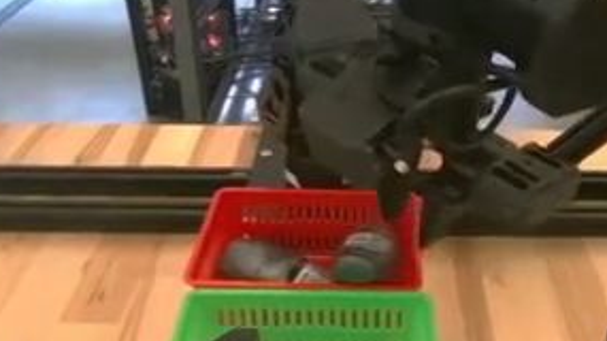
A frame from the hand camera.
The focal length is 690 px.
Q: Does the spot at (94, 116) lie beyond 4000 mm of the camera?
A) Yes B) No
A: B
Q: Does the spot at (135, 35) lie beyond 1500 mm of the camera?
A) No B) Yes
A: B
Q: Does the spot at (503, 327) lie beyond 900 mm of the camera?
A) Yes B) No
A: B
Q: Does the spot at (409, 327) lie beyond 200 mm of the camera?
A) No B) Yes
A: B
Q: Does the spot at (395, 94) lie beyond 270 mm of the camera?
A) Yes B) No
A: A
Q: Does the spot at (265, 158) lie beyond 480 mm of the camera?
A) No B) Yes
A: B
